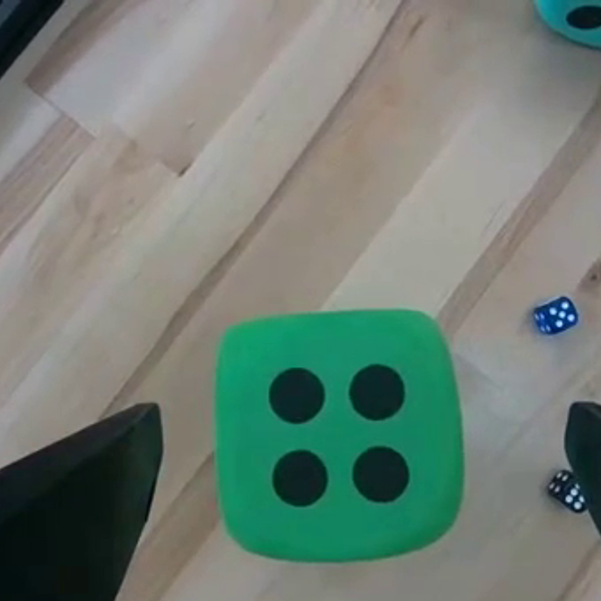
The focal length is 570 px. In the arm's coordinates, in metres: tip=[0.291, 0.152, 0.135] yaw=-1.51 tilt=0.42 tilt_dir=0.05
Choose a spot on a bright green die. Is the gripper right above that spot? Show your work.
Bright green die: at (338, 433)
Where the gripper would land: (349, 399)
Gap right in the picture ≈ -0.004 m
Gap up in the picture ≈ -0.010 m
Picture right, in the arm's axes = (cos(yaw), sin(yaw)) = (cos(-1.51), sin(-1.51)) = (0.061, -0.998)
Picture up, in the arm's axes = (-sin(yaw), cos(yaw)) = (0.998, 0.061)
Move = gap right × picture right + gap up × picture up = -0.004 × (0.061, -0.998) + (-0.010) × (0.998, 0.061) = (-0.010, 0.003) m
Target = tip + move = (0.291, 0.152) + (-0.010, 0.003) = (0.281, 0.155) m
Distance to move = √((-0.010)² + 0.003²) = 0.010 m
Lined up (within 0.02 m)? 0.010 < 0.02, so yes
